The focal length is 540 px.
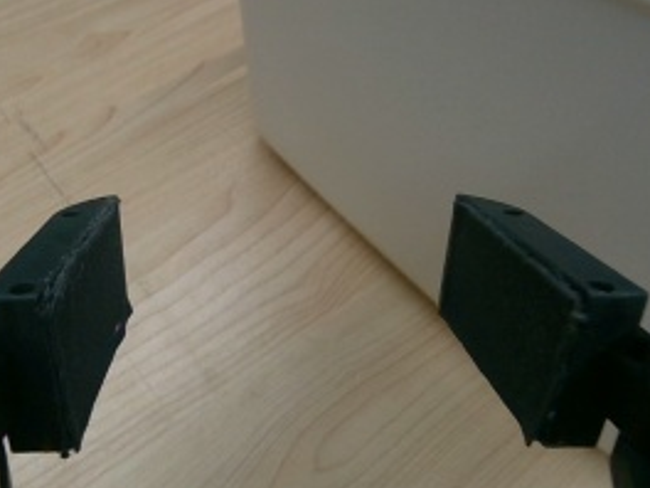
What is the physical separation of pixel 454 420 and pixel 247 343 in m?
0.084

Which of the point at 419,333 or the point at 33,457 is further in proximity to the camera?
the point at 419,333

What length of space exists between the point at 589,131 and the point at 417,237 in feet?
0.294

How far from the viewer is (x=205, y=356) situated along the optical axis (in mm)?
213

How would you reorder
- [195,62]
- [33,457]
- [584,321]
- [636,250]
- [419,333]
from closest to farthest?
[584,321] → [636,250] → [33,457] → [419,333] → [195,62]

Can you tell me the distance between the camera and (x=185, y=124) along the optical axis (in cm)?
29.5

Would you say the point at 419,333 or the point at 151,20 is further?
the point at 151,20

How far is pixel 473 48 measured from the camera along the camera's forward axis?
0.148m

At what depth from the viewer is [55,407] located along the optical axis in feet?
0.221

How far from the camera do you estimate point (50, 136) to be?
285 mm

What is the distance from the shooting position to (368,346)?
0.221 m

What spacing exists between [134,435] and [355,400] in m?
0.085

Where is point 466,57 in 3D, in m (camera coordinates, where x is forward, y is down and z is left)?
(0.152, -0.050, -0.038)

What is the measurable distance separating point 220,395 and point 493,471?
102mm

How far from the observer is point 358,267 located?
24.3 cm

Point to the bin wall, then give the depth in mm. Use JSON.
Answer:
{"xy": [473, 107], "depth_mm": 161}

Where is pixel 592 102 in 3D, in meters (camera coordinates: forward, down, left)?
(0.127, -0.031, -0.058)

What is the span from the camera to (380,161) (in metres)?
0.209
